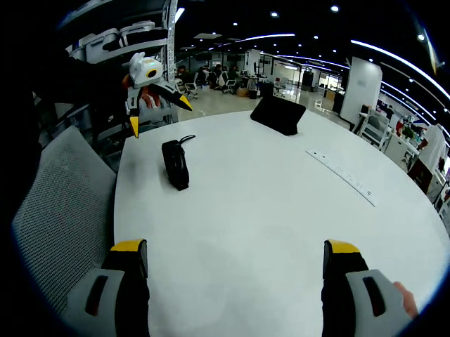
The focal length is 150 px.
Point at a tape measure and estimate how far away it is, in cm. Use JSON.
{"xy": [174, 163], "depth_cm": 28.8}
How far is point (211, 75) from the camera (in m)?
4.63
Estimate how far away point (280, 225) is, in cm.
25.0
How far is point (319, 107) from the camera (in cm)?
398.1
